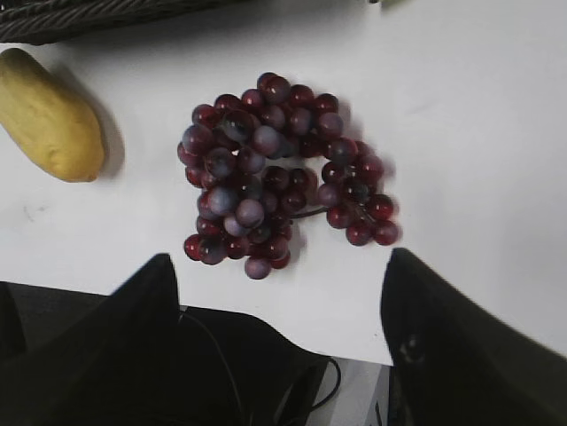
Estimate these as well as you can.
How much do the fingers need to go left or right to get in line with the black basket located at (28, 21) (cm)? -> left by 14.3cm
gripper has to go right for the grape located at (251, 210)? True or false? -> false
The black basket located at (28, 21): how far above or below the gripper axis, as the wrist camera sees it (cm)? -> up by 6.0cm
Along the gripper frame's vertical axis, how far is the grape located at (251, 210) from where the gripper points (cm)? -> down by 4.4cm
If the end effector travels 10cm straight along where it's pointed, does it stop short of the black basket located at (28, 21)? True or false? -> true
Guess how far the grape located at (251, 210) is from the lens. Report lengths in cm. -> roughly 26.4cm
